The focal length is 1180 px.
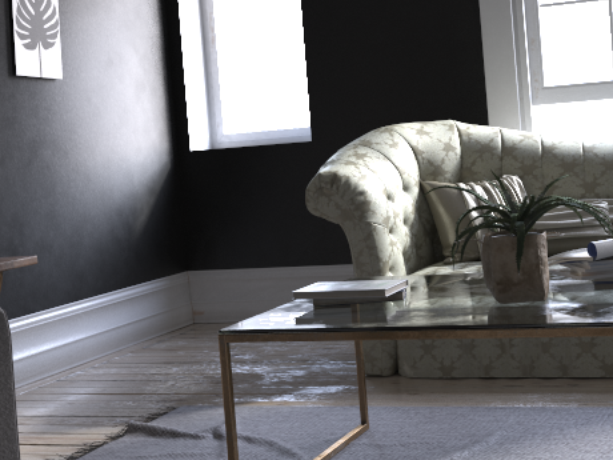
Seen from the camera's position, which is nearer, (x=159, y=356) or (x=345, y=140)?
(x=159, y=356)

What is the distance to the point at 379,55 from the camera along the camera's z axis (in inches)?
273

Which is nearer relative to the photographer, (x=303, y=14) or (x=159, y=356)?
(x=159, y=356)

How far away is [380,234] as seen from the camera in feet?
17.4

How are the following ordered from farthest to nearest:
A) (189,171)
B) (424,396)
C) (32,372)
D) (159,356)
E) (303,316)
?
1. (189,171)
2. (159,356)
3. (32,372)
4. (424,396)
5. (303,316)

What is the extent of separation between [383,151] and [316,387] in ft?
3.97

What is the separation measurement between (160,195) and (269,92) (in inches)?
38.8

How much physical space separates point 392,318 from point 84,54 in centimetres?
377

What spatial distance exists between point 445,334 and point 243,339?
1.93 ft

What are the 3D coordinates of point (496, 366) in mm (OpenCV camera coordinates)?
(816, 582, 5090)

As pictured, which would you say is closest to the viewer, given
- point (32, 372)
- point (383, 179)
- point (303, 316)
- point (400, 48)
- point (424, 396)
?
point (303, 316)

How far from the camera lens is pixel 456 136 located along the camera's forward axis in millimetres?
6014

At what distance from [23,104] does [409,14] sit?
2.28 m

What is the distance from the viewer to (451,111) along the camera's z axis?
6.79 metres

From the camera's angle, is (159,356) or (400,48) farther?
(400,48)

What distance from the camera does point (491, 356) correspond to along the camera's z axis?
510 centimetres

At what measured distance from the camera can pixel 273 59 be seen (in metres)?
7.55

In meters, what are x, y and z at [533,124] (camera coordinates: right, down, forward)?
(1.27, -0.59, 6.54)

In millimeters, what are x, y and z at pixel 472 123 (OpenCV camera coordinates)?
(956, -613, 6749)

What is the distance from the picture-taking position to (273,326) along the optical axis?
3.35 metres

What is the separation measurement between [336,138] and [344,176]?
69.7 inches

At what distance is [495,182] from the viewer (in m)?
5.82

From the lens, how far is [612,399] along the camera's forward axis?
4.54m
